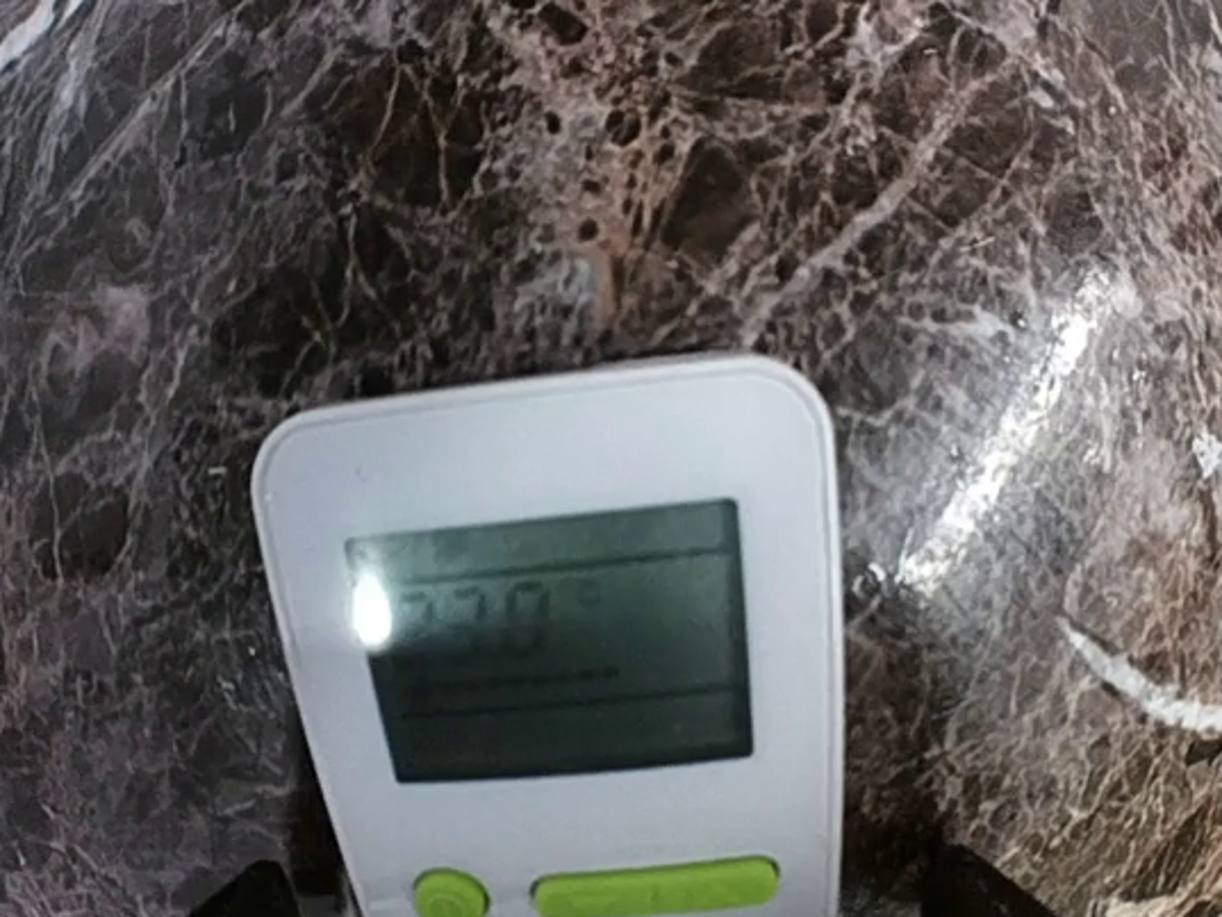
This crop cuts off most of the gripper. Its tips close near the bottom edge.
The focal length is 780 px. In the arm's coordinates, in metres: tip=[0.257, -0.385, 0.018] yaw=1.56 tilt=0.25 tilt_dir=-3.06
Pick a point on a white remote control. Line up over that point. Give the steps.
White remote control: pixel (556, 592)
Where the gripper would land: (614, 907)
Gap right in the image ≈ -0.005 m
Gap up in the image ≈ 0.048 m
Image right, in the arm's axes = (cos(yaw), sin(yaw)) = (cos(1.56), sin(1.56)) = (0.011, 1.000)
Image up, in the arm's axes = (-sin(yaw), cos(yaw)) = (-1.000, 0.011)
Move = gap right · image right + gap up · image up = -0.005 · (0.011, 1.000) + 0.048 · (-1.000, 0.011) = (-0.048, -0.004) m
New position = tip + move = (0.257, -0.385) + (-0.048, -0.004) = (0.209, -0.389) m
Length of the move = √((-0.048)² + (-0.004)²) = 0.048 m
Lined up before the move (within 0.02 m)? 0.048 ≥ 0.02, so no
